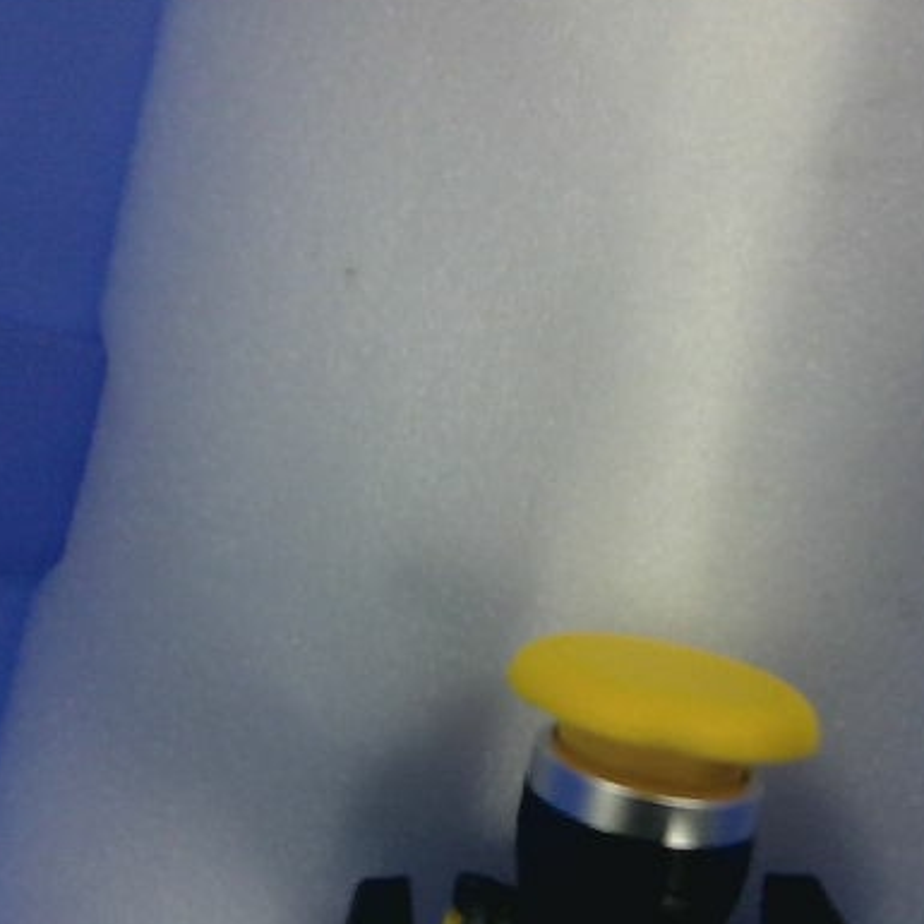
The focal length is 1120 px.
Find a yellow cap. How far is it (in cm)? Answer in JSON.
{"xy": [661, 718], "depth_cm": 13.9}
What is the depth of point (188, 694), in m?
0.165
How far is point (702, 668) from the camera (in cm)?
15.6
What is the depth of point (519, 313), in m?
0.161
